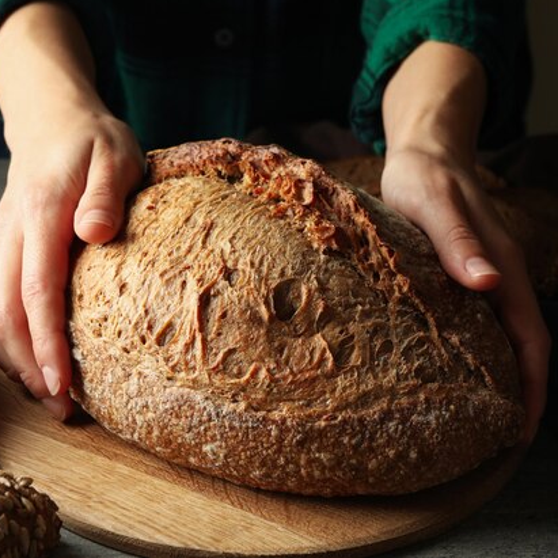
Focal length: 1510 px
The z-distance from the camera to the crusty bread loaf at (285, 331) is 62 centimetres.
